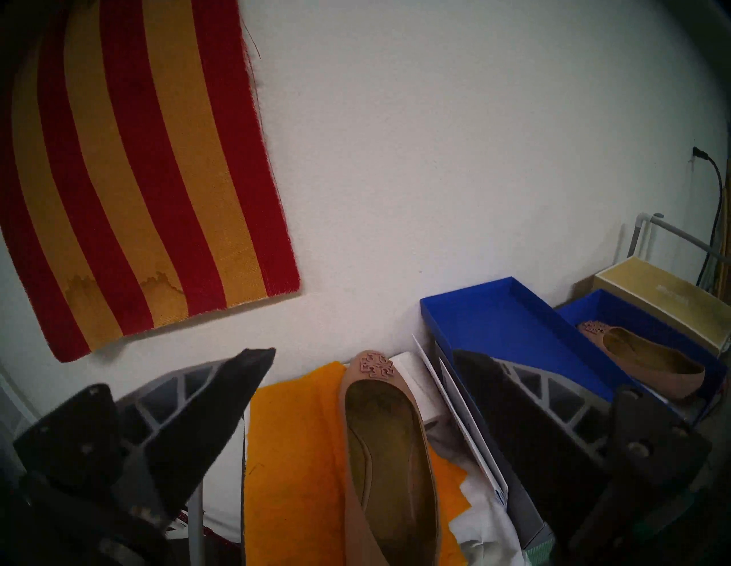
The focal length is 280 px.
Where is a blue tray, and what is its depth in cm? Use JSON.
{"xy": [498, 319], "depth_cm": 42.6}
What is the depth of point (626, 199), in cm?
50.5
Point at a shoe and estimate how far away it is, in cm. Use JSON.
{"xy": [392, 505], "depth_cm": 20.8}
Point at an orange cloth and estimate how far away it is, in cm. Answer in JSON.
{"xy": [295, 458], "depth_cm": 25.1}
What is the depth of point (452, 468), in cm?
27.5
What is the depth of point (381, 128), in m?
0.312
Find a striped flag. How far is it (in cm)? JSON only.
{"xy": [143, 217], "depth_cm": 27.4}
